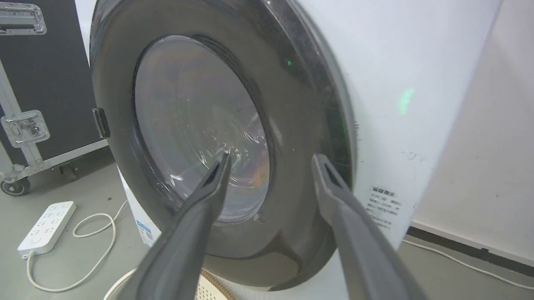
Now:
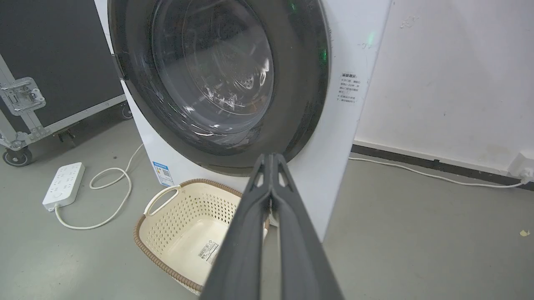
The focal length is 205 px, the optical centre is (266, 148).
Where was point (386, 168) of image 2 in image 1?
[419, 252]
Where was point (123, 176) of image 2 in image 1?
[110, 225]
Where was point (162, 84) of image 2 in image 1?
[145, 146]
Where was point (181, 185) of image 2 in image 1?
hidden
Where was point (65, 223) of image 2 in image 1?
[32, 280]
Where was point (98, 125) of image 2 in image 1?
[106, 157]
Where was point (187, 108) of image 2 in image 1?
[172, 177]
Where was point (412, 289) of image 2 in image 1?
out of view
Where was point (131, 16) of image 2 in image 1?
[112, 72]
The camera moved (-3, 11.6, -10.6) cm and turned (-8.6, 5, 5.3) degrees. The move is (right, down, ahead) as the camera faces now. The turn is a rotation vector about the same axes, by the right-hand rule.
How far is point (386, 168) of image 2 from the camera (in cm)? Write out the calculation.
Same point in image 1: (419, 252)
Lens distortion: too large to triangulate
Depth ≈ 87.3 cm
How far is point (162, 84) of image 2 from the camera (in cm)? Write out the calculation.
Same point in image 1: (145, 146)
Lens distortion: small
Without the rotation = (145, 146) rotated by (8.6, -5, -5.3) degrees = (117, 127)
Disparity in x = 117 - 162 = -45 px
Pixels from centre = 117 - 266 = -149 px
Depth = (focal length × move right - pixels from centre × move ahead) / disparity = (205 × (-3) - (-149) × (-10.6)) / (-45) = (-615 - 1579.4) / (-45) = -2194.4 / (-45) = 48.8 cm
